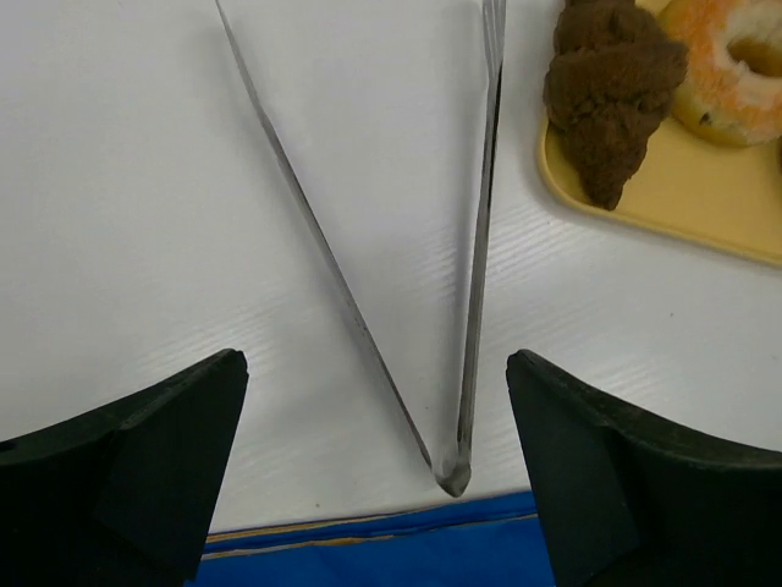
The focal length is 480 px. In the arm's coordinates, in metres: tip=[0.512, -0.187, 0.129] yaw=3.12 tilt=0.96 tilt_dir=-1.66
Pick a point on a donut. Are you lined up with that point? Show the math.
Donut: pixel (728, 97)
Where the gripper would land if lowered straight down: (363, 344)
Error right in the picture: about 0.191 m
Error up in the picture: about 0.128 m
Picture right, in the arm's axes = (cos(yaw), sin(yaw)) = (cos(3.12), sin(3.12)) = (-1.000, 0.022)
Picture up, in the arm's axes = (-sin(yaw), cos(yaw)) = (-0.022, -1.000)
Move = error right * picture right + error up * picture up = 0.191 * (-1.000, 0.022) + 0.128 * (-0.022, -1.000) = (-0.194, -0.124) m
New position = tip + move = (0.512, -0.187) + (-0.194, -0.124) = (0.318, -0.311) m
Length of the move = sqrt((-0.194)^2 + (-0.124)^2) = 0.230 m
Lined up (within 0.02 m)? 0.230 >= 0.02, so no
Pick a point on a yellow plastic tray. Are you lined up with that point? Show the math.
Yellow plastic tray: pixel (701, 192)
Where the gripper would land if lowered straight down: (363, 344)
Error right in the picture: about 0.199 m
Error up in the picture: about 0.087 m
Picture right, in the arm's axes = (cos(yaw), sin(yaw)) = (cos(3.12), sin(3.12)) = (-1.000, 0.022)
Picture up, in the arm's axes = (-sin(yaw), cos(yaw)) = (-0.022, -1.000)
Move = error right * picture right + error up * picture up = 0.199 * (-1.000, 0.022) + 0.087 * (-0.022, -1.000) = (-0.201, -0.083) m
New position = tip + move = (0.512, -0.187) + (-0.201, -0.083) = (0.311, -0.270) m
Length of the move = sqrt((-0.201)^2 + (-0.083)^2) = 0.217 m
Lined up (within 0.02 m)? 0.217 >= 0.02, so no
